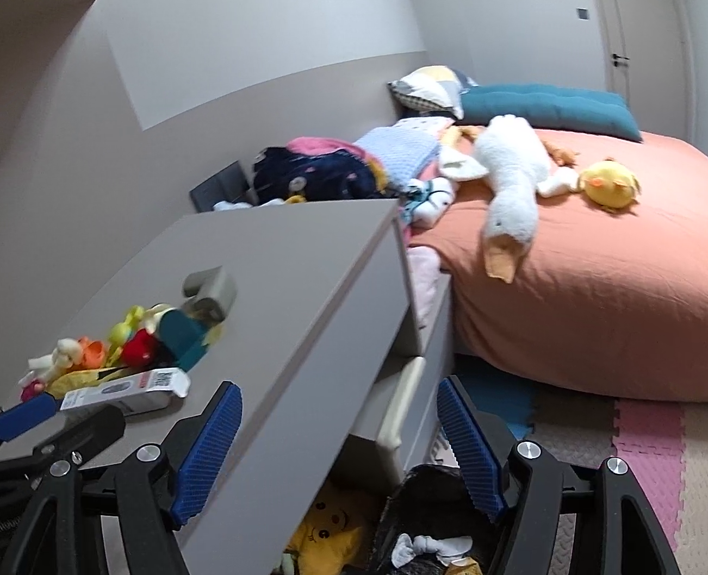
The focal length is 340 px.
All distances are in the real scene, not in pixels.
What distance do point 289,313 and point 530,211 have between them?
0.673 meters

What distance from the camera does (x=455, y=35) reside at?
207.4 centimetres

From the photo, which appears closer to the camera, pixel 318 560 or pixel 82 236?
pixel 82 236

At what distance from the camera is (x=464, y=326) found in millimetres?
870

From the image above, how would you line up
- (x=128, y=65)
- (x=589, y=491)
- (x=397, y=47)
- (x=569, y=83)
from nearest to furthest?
(x=589, y=491), (x=128, y=65), (x=397, y=47), (x=569, y=83)

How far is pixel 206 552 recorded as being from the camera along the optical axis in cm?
17.5

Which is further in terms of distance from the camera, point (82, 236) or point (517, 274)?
point (517, 274)

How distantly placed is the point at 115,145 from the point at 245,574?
715mm

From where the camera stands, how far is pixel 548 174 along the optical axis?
2.963 ft

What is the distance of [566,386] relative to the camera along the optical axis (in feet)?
2.683

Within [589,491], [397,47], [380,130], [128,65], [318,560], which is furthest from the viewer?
[397,47]

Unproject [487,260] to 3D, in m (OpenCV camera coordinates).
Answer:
(0.301, -0.063, 0.711)

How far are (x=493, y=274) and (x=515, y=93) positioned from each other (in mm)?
1471

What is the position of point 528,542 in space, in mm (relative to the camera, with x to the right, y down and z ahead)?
(38, 53, 47)

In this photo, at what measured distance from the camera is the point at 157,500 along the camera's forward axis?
0.195ft

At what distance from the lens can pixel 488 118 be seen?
60.90 inches

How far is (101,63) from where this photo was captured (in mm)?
401

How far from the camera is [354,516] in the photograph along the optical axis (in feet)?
2.275

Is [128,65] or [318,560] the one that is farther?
[318,560]

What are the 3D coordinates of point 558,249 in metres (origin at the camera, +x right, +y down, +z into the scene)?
(0.504, -0.097, 0.709)

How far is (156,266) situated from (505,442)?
21.82 inches

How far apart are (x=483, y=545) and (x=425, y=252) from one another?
0.747 m

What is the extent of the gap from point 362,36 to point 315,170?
1.192 meters
